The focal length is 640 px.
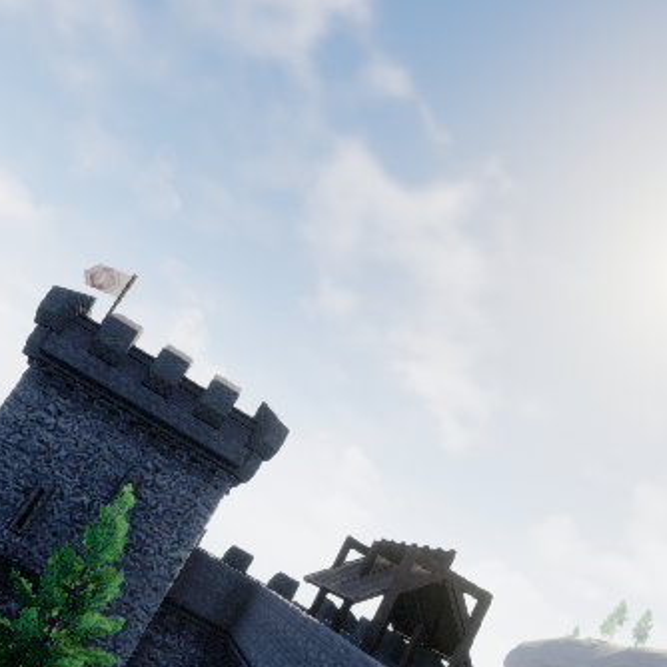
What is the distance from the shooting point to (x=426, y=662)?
20.4 meters

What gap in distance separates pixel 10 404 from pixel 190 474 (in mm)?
7928

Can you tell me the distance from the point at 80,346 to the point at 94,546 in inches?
435

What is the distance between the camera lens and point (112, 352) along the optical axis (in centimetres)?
2687

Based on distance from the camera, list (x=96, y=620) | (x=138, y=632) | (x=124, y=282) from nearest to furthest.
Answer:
(x=96, y=620) < (x=138, y=632) < (x=124, y=282)

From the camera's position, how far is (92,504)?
25.9 m

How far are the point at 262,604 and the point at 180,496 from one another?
5826 millimetres

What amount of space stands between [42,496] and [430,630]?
16299 millimetres

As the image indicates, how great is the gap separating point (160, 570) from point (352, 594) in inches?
435

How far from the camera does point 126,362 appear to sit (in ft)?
89.8

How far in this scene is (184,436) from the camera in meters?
27.3

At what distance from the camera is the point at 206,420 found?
2741 cm

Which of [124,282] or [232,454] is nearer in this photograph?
[232,454]

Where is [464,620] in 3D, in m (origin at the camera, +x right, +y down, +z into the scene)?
(3.94, 8.76, 18.41)

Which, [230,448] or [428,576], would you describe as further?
[230,448]

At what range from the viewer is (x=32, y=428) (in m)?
26.0

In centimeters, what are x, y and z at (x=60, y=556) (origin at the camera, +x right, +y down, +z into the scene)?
(-785, 650, 1750)

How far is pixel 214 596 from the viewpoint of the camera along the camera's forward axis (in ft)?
93.6

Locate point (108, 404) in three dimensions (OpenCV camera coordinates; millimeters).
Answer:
(-9721, 3268, 27151)

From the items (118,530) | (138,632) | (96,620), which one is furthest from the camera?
(138,632)

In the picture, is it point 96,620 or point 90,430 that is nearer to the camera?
point 96,620

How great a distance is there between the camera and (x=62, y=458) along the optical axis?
26.0m

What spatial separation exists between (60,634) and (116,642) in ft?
26.0
